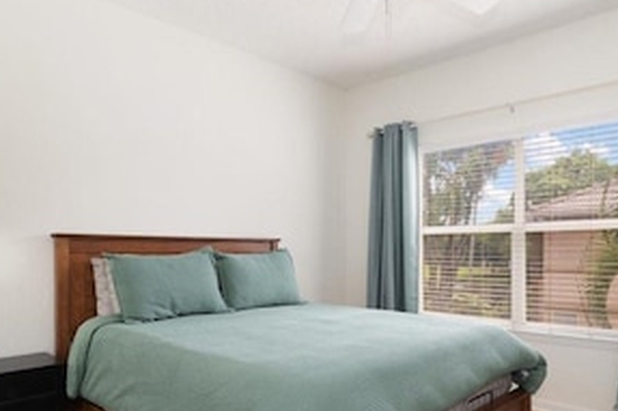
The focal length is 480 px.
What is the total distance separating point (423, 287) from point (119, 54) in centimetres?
272

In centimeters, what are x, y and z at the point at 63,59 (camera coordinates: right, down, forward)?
(-134, -78, 293)

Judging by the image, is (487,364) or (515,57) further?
(515,57)

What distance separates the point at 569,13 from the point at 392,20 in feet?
3.59

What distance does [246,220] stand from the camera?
3.77 m

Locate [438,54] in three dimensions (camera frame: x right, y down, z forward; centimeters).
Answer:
(101, -111, 374)

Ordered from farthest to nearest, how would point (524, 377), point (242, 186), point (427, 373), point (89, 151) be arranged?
point (242, 186) → point (89, 151) → point (524, 377) → point (427, 373)

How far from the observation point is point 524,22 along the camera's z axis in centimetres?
315

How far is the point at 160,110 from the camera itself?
10.9 feet

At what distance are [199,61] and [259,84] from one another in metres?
0.54

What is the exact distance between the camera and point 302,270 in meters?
4.14

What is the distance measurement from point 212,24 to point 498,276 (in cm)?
265

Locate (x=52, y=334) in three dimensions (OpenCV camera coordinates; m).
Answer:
(-1.40, 0.74, 2.75)

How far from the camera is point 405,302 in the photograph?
3758 mm

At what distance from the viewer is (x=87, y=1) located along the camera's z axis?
120 inches

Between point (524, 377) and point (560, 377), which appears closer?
point (524, 377)

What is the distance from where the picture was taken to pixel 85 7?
3033mm

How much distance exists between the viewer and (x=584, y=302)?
296 cm

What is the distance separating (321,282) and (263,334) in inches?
86.1

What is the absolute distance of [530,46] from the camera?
333cm

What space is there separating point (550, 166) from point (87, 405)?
314cm

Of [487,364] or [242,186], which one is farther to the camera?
[242,186]

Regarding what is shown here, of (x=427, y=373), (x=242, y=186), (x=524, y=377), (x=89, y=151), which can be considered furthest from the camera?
(x=242, y=186)
